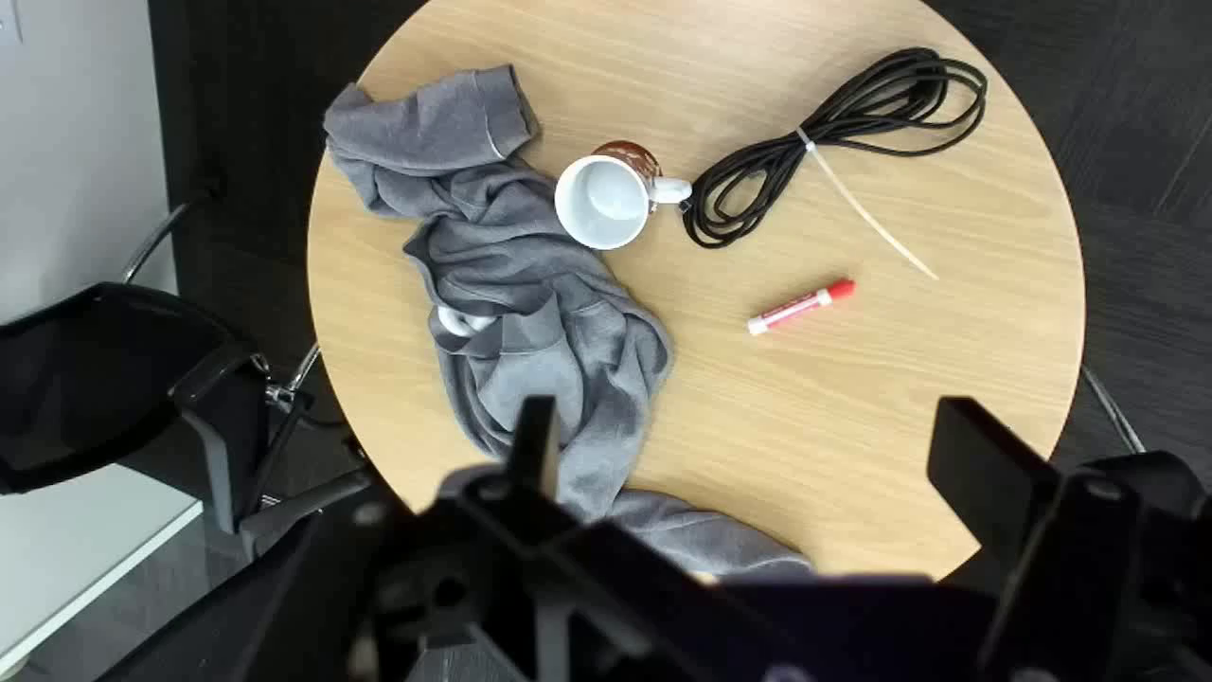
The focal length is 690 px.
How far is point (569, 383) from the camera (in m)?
0.779
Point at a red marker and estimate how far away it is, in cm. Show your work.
Location: (822, 296)
Opposite edges: (748, 329), (854, 284)
Apparent size = sqrt((854 - 748)^2 + (329 - 284)^2) = 115 px
Real size ≈ 11.9 cm
Distance from the camera = focal length * real size / apparent size = 690 * 11.9 / 115 = 71.4 cm
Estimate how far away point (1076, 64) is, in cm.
125.0
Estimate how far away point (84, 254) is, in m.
1.522
